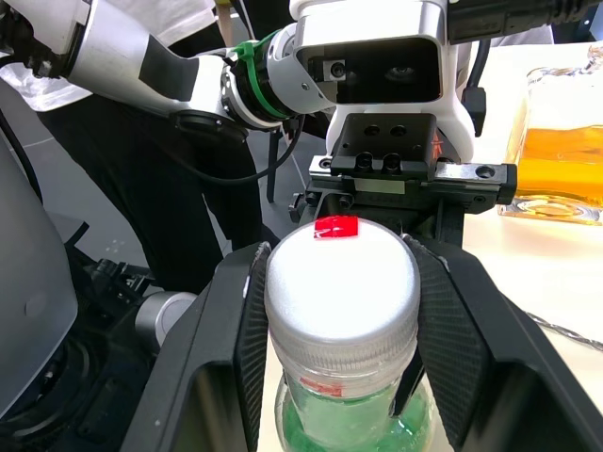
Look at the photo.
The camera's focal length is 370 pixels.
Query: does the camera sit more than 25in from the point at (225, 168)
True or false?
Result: true
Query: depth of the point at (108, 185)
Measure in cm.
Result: 63.5cm
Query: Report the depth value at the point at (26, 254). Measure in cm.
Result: 26.2cm
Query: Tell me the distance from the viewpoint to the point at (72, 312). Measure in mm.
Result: 322mm
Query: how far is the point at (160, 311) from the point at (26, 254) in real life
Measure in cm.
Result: 19.8cm
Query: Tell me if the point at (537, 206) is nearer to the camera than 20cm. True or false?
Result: false
